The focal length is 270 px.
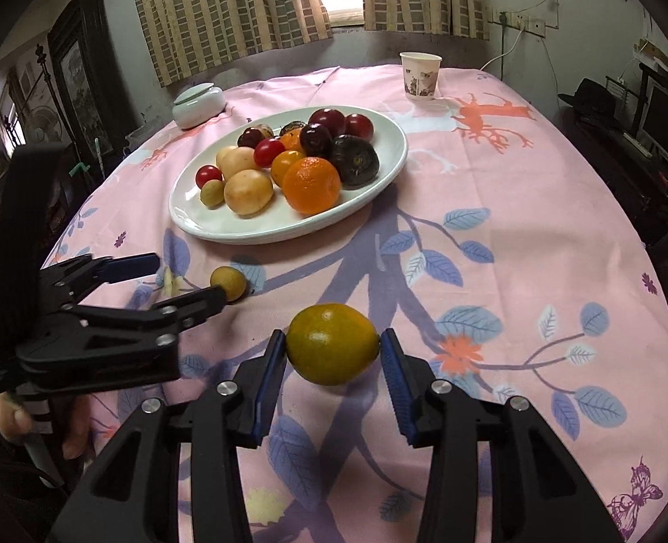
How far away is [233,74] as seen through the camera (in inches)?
38.93

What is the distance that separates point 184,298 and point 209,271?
0.273ft

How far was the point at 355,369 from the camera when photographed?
0.361 ft

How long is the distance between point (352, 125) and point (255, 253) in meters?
0.166

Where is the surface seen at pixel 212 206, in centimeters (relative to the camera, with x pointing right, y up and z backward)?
(-12.4, 6.6, -25.2)

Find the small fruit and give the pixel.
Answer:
[228,283]

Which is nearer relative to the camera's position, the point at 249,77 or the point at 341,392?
the point at 341,392

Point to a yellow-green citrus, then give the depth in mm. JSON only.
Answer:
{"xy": [333, 344], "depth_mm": 108}

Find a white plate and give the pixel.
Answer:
(234, 234)

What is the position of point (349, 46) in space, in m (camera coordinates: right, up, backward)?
(0.064, 0.935, -0.837)

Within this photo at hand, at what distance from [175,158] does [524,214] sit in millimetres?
521

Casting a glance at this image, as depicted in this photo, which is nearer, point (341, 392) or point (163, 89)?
point (341, 392)

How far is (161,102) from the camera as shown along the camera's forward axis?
1.109 m

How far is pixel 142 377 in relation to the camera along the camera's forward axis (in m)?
0.092

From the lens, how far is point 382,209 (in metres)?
0.216

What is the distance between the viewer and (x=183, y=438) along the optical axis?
60mm

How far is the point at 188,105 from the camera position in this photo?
18.33 inches

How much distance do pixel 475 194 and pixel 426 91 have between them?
0.290 m

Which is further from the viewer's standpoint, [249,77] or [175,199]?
[249,77]

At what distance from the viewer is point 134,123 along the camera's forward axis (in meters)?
1.178
